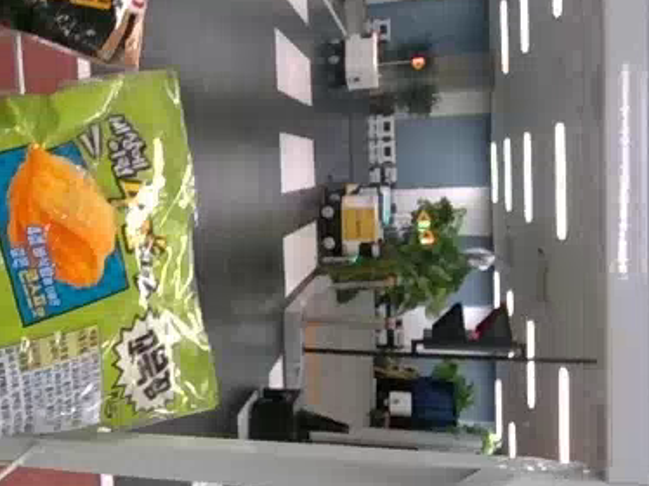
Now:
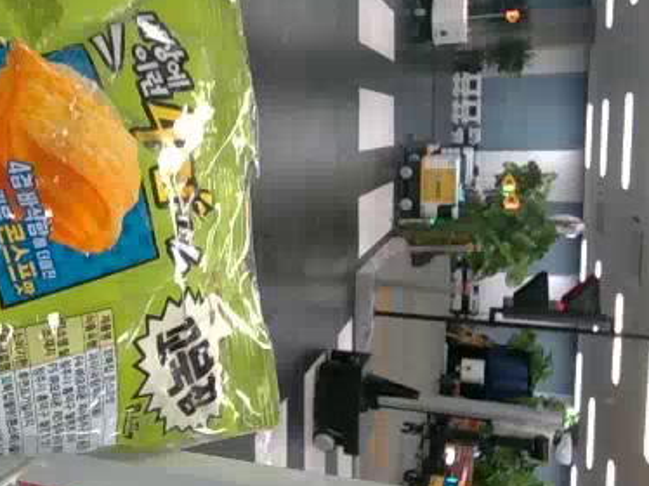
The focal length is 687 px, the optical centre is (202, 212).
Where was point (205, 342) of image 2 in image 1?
[162, 346]
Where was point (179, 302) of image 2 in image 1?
[143, 318]
